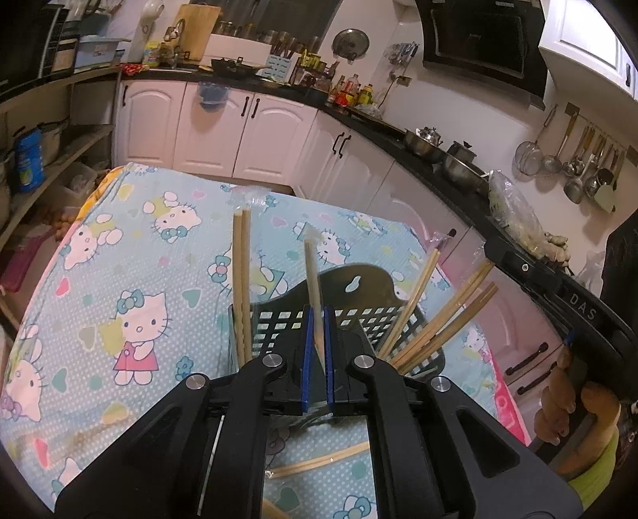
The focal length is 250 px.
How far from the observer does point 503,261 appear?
0.475 feet

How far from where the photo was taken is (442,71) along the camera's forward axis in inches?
42.71

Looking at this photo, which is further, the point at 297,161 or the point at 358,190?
the point at 297,161

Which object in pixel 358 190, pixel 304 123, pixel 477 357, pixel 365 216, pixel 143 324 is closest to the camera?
pixel 143 324

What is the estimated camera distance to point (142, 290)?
245mm

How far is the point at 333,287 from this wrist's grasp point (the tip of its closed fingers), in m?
0.045

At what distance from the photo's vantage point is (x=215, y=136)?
1257 mm

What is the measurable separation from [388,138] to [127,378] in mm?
1044

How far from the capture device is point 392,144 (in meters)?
0.800

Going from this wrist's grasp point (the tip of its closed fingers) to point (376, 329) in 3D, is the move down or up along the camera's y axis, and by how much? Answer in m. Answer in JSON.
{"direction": "down", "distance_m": 0.041}

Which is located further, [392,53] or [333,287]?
[392,53]

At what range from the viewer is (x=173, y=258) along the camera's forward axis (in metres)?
0.302

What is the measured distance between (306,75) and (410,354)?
1974mm

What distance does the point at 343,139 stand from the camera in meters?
1.106

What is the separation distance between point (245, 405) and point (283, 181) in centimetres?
169.6

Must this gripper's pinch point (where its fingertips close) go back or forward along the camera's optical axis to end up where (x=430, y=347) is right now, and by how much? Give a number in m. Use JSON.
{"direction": "forward", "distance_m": 0.063}

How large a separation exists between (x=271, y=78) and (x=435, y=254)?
74.78 inches

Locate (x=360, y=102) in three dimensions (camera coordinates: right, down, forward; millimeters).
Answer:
(313, -1136, 1567)

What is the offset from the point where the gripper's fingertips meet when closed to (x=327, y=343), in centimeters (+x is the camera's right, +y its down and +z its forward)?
(0.4, 0.0, -3.9)

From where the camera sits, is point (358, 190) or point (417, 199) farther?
point (358, 190)

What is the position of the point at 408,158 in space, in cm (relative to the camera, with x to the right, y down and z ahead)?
(30.2, -32.0, 73.8)

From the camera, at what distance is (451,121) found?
3.635 feet

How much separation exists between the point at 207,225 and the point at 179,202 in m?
0.085

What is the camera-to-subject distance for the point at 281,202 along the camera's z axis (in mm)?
522

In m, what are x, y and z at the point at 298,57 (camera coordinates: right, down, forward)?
(-0.155, -1.539, 1.461)

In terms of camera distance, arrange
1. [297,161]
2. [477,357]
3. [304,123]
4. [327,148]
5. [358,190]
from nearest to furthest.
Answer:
[477,357]
[358,190]
[327,148]
[304,123]
[297,161]

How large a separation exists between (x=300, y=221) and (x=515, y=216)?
51.1cm
